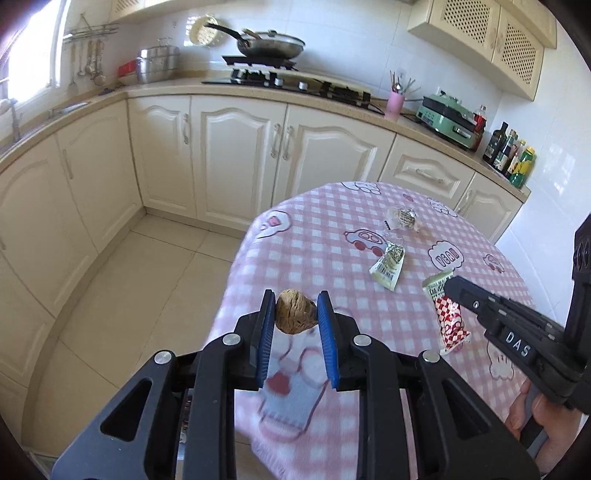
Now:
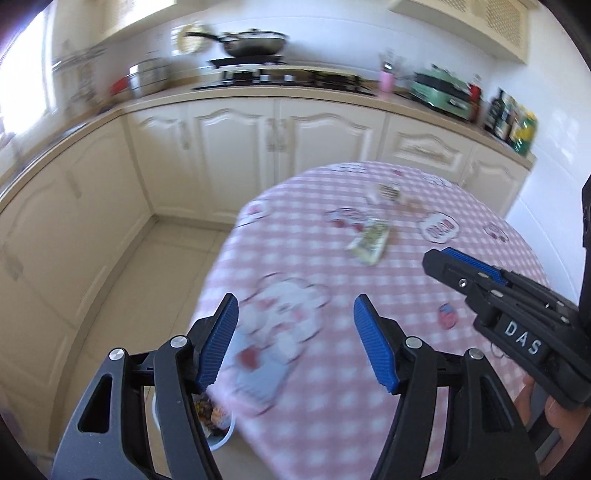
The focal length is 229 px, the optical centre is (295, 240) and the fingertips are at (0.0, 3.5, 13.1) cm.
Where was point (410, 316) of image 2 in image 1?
[424, 340]
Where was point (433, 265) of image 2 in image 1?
[452, 290]
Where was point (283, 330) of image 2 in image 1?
[314, 353]
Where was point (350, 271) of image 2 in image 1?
[370, 295]
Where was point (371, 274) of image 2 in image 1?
[390, 299]
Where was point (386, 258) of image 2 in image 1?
[403, 284]
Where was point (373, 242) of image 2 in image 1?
[392, 267]
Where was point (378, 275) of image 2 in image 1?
[397, 300]
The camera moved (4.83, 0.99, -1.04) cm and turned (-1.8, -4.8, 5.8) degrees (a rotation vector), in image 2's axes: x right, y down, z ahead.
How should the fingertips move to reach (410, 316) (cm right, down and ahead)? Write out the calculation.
Same point in image 1: (424, 340)
Lens distortion: too large to triangulate
Depth ≈ 19.7 cm
Right of the camera ≈ 11.3 cm
Down from the camera ≈ 7.5 cm
Offset = (right, down, depth) − fingertips = (11.3, 7.5, 19.7) − (0.0, 3.5, 13.1) = (11.3, 4.0, 6.6) cm
Between the fingers? no
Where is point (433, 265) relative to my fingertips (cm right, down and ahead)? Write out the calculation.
Same point in image 1: (452, 290)
Lens distortion: too large to triangulate
Depth ≈ 13.2 cm
Right of the camera ≈ 9.2 cm
Down from the camera ≈ 1.7 cm
Offset = (right, down, depth) − fingertips = (9.2, 1.7, 13.2) − (0.0, 3.5, 13.1) = (9.2, -1.8, 0.1) cm
Between the fingers? no
